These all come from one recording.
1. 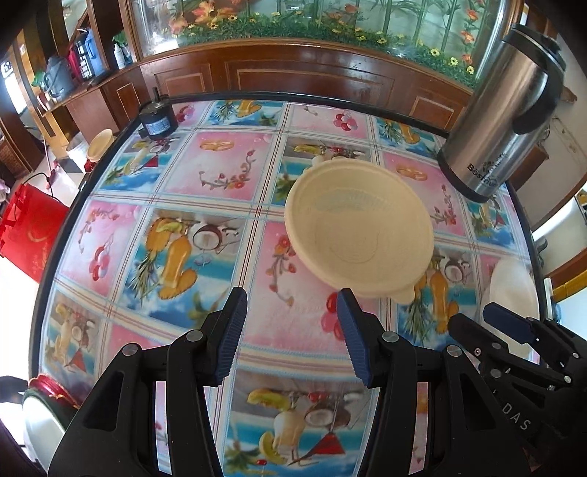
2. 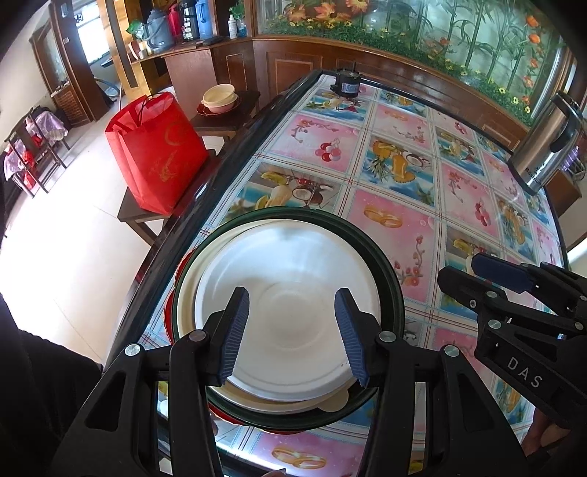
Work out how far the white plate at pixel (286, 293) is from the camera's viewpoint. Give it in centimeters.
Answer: 19.1 centimetres
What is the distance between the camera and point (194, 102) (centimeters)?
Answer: 124.2 centimetres
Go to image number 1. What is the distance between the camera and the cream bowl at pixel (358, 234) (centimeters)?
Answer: 23.5 centimetres
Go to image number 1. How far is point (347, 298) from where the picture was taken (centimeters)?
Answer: 10.6 centimetres
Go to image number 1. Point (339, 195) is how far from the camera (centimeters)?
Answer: 24.1 centimetres
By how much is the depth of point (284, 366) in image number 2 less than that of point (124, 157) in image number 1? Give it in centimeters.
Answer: 14.2 centimetres
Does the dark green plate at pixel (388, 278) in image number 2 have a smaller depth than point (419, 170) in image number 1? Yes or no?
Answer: yes
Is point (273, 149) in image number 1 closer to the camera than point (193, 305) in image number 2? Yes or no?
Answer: no
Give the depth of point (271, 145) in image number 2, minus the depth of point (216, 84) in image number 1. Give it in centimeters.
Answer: -53.1 centimetres
